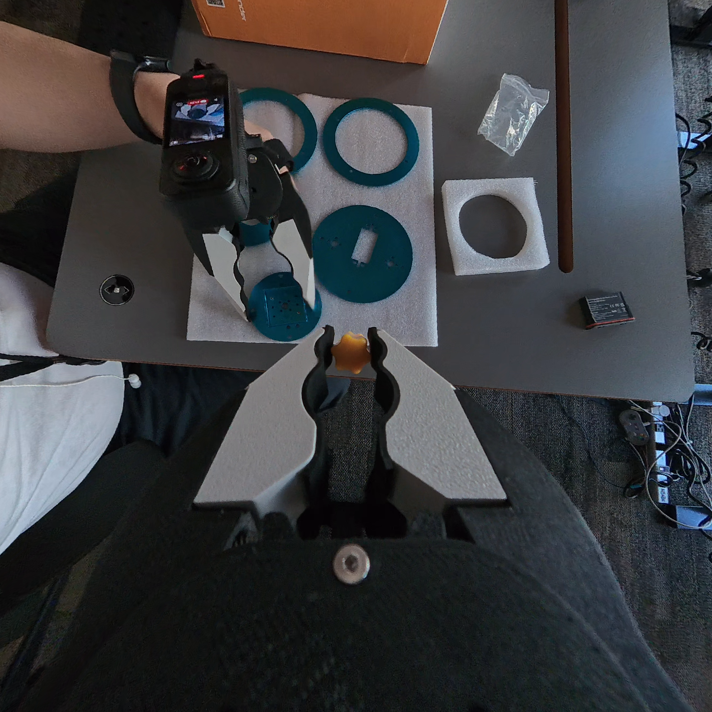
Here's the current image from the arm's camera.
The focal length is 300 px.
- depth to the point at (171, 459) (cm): 7.3
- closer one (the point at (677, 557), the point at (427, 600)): point at (427, 600)
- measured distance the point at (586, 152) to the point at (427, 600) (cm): 56.1
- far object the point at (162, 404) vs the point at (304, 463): point at (162, 404)
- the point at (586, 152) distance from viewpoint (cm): 40.3
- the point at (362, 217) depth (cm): 35.9
